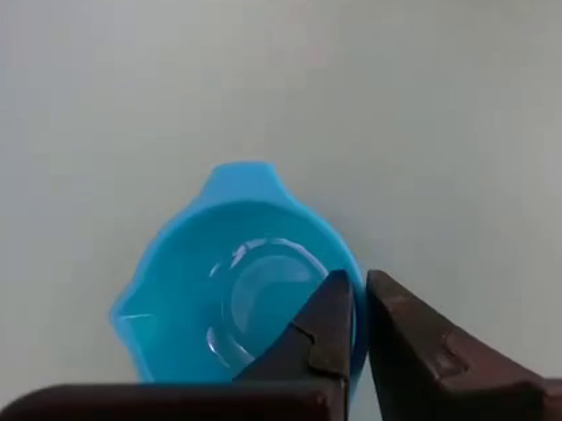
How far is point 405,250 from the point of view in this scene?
0.457 ft

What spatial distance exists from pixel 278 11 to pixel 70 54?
0.308ft

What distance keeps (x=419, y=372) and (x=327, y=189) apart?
9.5cm

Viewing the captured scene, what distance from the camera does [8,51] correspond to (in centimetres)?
21.2

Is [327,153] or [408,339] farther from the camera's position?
[327,153]

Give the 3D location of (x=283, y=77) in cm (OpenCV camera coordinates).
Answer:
(0.2, -5.1, 16.9)

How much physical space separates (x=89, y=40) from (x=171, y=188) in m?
0.084

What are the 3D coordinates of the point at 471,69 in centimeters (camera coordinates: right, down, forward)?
(6.8, -5.0, 15.0)

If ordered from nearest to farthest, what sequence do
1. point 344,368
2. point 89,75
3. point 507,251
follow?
1. point 344,368
2. point 507,251
3. point 89,75

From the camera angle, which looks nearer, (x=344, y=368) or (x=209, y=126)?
(x=344, y=368)

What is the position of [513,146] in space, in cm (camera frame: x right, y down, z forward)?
(7.7, -2.1, 13.8)

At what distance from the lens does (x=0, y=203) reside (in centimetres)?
19.0

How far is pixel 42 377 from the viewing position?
0.535 ft

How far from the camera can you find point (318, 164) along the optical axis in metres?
0.156

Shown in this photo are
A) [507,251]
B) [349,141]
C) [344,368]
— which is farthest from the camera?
[349,141]

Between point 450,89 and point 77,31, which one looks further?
point 77,31

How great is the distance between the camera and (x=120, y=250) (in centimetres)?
16.8

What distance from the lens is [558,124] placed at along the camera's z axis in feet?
0.447

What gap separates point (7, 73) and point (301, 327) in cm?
20.0

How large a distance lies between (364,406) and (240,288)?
5.3cm

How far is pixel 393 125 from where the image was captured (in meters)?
0.152

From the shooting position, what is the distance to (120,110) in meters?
0.186
